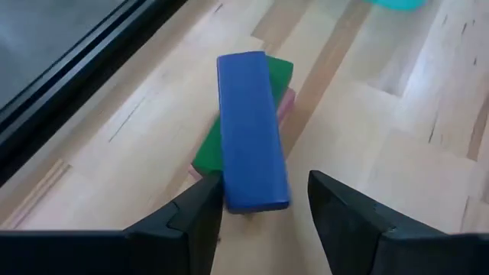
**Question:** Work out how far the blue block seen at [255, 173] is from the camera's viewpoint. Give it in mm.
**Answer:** 89 millimeters

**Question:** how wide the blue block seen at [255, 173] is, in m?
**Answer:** 0.022 meters

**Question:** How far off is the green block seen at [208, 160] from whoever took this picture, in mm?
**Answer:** 107 millimeters

